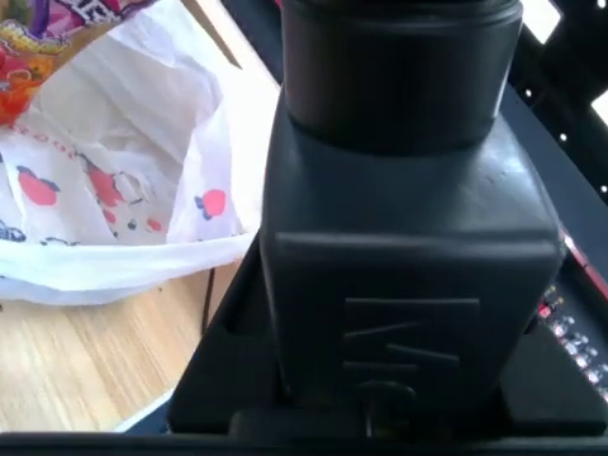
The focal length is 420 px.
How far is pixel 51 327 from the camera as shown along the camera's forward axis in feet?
0.801

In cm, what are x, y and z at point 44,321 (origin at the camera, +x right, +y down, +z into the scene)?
(-14.6, 5.3, 24.3)

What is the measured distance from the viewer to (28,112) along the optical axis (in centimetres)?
33.7

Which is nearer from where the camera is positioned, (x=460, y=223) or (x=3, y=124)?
(x=460, y=223)

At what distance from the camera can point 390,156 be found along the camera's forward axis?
58 mm

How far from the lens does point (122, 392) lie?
0.844ft

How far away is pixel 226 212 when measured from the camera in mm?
342

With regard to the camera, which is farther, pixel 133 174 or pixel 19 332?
pixel 133 174

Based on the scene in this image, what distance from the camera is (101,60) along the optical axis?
41.3 centimetres

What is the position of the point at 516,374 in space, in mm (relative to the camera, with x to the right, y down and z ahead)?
(36, 25, 68)

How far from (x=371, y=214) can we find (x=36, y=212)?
0.298m

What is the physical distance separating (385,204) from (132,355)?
276 millimetres

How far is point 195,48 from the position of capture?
352 mm

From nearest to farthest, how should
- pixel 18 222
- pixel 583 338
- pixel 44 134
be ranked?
pixel 18 222 < pixel 44 134 < pixel 583 338

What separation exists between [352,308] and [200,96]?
0.358 m

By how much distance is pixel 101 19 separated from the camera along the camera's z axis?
0.270 metres

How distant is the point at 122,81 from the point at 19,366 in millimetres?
297

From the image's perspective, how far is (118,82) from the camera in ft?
1.382

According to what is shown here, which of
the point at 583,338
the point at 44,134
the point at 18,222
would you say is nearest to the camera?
the point at 18,222

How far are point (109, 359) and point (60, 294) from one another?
0.055m

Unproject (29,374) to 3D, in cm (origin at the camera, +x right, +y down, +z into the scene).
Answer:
(-13.8, 7.4, 21.7)

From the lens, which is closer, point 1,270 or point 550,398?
point 550,398

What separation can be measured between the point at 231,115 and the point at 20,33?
0.445 feet
